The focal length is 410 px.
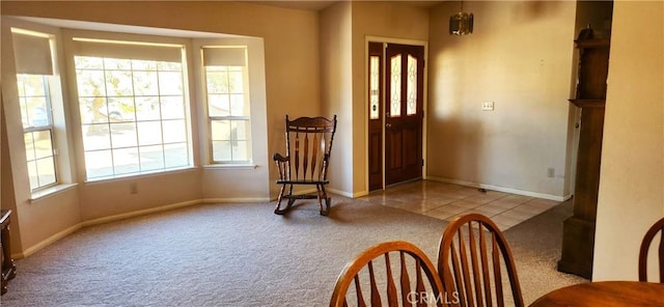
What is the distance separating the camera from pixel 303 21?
491 centimetres

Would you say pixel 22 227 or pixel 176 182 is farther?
pixel 176 182

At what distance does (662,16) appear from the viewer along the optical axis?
201cm

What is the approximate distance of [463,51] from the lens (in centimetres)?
532

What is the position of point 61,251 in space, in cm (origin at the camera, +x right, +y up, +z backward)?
(-223, -81, -335)

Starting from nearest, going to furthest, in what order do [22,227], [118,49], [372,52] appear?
[22,227]
[118,49]
[372,52]

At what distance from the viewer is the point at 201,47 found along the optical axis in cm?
456

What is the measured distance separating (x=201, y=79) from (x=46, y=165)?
1.72 meters

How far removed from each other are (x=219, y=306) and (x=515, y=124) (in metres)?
4.04

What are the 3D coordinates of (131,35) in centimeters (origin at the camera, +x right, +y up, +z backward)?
(-203, 119, -411)

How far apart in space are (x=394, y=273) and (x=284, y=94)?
8.88 ft

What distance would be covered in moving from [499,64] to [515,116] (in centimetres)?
66

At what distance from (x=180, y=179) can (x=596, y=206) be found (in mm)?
3951

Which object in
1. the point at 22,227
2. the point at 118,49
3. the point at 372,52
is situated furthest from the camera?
the point at 372,52

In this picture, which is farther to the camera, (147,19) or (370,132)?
(370,132)

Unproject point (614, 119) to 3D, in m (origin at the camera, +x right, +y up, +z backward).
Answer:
(1.54, 0.18, -2.22)

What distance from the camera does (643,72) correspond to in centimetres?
210

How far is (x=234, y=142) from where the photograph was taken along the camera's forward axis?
484 centimetres

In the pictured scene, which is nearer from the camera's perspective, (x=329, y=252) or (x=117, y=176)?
(x=329, y=252)

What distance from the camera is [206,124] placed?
4707 millimetres

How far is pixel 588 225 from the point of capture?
271cm

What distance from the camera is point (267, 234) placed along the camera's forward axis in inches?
145

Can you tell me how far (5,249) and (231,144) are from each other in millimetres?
2419
